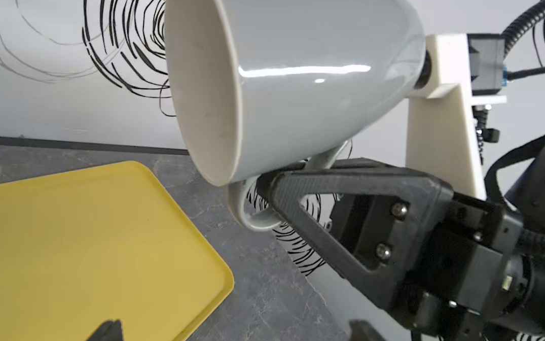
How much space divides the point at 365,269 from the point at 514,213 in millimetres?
70

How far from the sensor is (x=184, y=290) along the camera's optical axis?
1.577 feet

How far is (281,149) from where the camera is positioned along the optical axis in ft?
0.42

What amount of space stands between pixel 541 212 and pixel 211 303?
1.336ft

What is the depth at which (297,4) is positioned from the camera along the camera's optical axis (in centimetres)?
11.4

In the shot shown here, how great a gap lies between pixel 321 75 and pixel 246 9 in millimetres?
33

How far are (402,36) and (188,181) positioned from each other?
0.59m

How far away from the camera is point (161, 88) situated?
623 mm

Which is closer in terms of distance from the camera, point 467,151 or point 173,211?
point 467,151

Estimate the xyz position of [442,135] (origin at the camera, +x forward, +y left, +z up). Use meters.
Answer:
(0.199, -0.093, 0.019)

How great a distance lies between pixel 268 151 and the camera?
0.414 ft

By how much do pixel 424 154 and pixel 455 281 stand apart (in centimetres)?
7.1

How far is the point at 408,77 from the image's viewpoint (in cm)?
15.4

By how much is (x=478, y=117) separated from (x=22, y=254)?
43.3cm

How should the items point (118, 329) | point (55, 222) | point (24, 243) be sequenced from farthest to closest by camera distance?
point (55, 222) > point (24, 243) > point (118, 329)

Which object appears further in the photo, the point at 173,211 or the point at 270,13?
the point at 173,211

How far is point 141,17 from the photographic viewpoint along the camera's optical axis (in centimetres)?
49.6

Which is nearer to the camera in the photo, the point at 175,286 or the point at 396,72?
the point at 396,72

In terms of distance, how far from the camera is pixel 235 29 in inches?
4.00

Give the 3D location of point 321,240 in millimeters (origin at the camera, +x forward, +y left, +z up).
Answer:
(173, -23, -31)

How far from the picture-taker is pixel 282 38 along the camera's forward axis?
0.357 feet

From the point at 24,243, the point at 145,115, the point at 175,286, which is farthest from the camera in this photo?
the point at 145,115

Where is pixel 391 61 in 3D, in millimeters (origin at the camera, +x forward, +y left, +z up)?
(141, -47, 42)
